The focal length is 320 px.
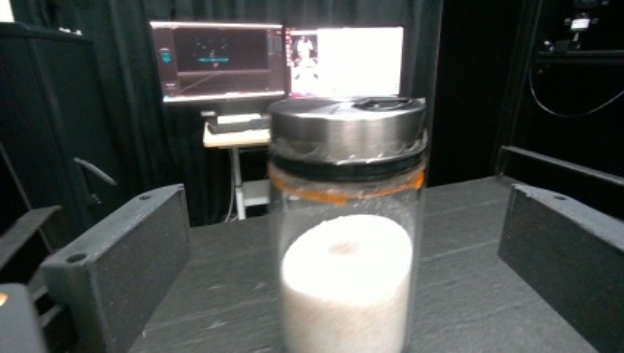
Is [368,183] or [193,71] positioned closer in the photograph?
[368,183]

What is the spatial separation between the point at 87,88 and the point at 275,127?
176.8 centimetres

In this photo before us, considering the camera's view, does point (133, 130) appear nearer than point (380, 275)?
No

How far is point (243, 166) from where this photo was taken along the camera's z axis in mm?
1947

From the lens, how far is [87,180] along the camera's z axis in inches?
52.07

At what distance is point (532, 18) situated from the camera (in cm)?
106.8

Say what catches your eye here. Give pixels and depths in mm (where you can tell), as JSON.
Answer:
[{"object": "jar", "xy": [346, 227], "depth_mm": 107}, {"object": "shelf", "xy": [471, 293]}]

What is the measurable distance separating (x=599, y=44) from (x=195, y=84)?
5.524 ft

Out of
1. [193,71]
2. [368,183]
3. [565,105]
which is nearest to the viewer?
[368,183]

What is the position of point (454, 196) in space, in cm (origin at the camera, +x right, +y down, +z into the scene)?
(14.2, 1.9, 31.8)

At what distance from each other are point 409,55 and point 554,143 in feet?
4.157

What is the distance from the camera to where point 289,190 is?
0.111 metres

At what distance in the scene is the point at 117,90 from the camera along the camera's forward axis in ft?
5.727

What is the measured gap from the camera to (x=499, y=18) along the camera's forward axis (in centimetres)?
114.0

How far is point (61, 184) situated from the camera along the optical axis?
1201 mm

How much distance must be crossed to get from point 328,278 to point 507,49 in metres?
1.355

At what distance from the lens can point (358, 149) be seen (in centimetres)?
9.8

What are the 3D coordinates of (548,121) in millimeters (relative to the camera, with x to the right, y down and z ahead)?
(859, -203, 1153)
